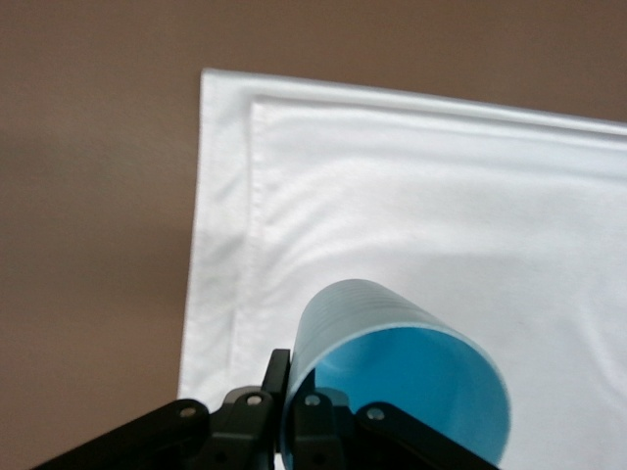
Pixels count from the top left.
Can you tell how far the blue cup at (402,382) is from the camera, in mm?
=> 197mm
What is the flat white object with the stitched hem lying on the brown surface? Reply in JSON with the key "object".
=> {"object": "folded cloth"}
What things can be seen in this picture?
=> A cup, a folded white cloth, a brown surface and black gripper fingers are in view.
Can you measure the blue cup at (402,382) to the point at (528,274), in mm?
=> 186mm
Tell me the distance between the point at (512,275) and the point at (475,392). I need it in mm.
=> 197mm
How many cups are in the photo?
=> There is one cup in the photo.
